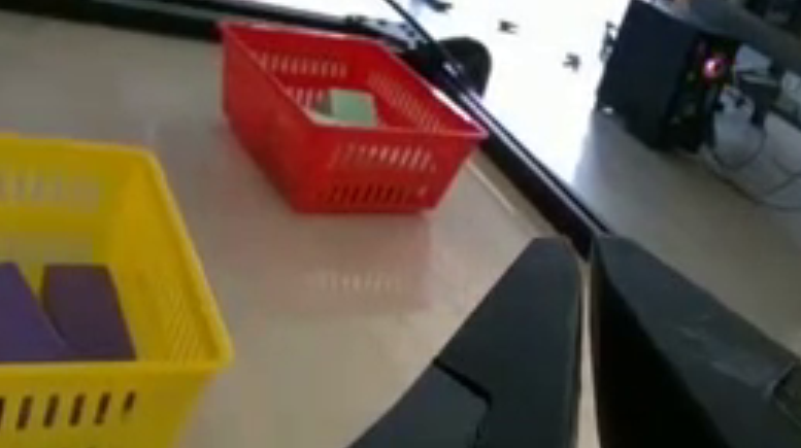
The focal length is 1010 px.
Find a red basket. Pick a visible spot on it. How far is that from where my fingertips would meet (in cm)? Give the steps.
Where the fingertips would meet: pixel (604, 293), depth ~ 10.9 cm
Red basket: pixel (338, 168), depth ~ 52.3 cm
Forward = object depth - fingertip depth = 52.3 - 10.9 = 41.4 cm
Right of the fingertips ~ -9.7 cm
Down from the fingertips ~ 0.6 cm
Total distance = sqrt(forward**2 + right**2 + down**2) = sqrt(41.4**2 + (-9.7)**2 + 0.6**2) = 42.5 cm
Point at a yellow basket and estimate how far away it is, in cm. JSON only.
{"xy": [41, 424], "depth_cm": 28.8}
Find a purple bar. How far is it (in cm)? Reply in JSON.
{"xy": [1, 329], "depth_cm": 32.3}
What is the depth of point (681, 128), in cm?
376.9
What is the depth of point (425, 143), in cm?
54.3
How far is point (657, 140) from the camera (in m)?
3.727
